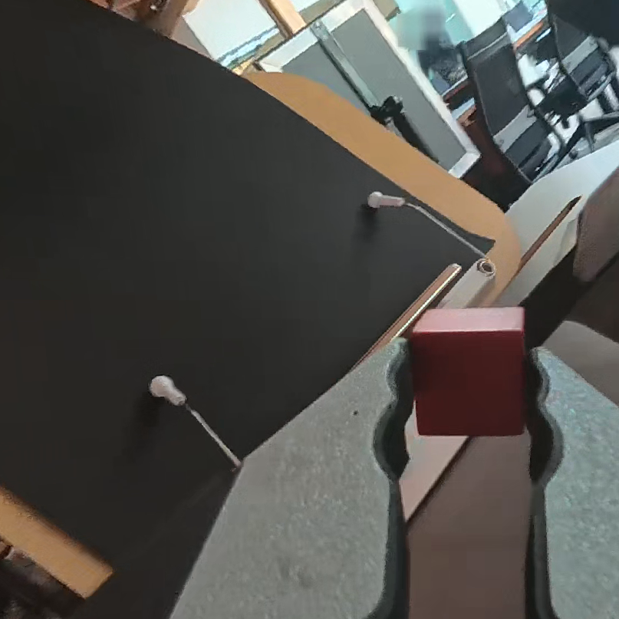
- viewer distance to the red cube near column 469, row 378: 13.5 cm
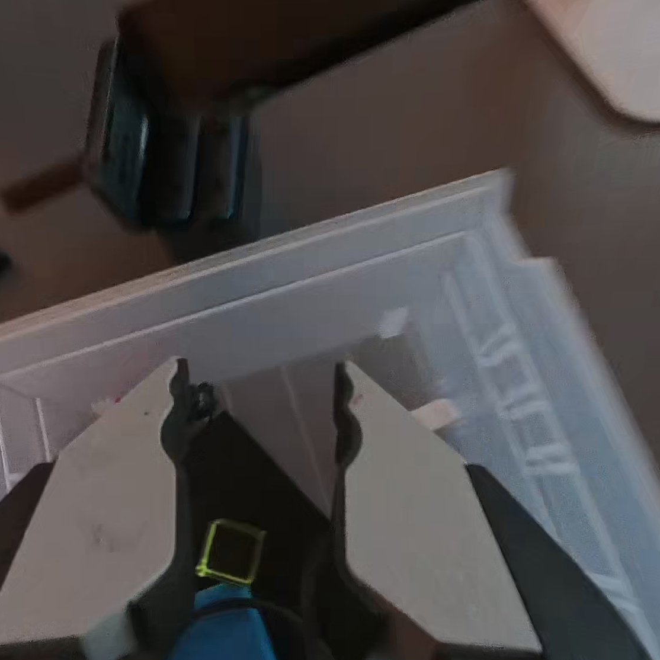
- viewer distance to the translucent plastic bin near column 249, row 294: 19.0 cm
